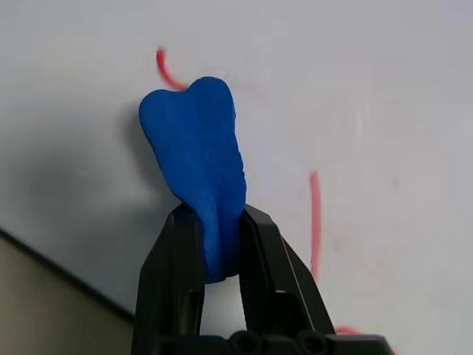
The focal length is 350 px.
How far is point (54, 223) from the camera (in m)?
0.159
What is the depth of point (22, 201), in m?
0.160
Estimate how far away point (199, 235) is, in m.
0.100
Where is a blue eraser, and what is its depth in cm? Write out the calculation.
Pixel: (188, 126)
Edges: (181, 92), (231, 275)
Apparent size = sqrt((231 - 181)^2 + (275 - 92)^2) = 190 px
True size: about 6.5 cm
Depth = focal length * true size / apparent size = 350 * 6.5 / 190 = 12.0 cm
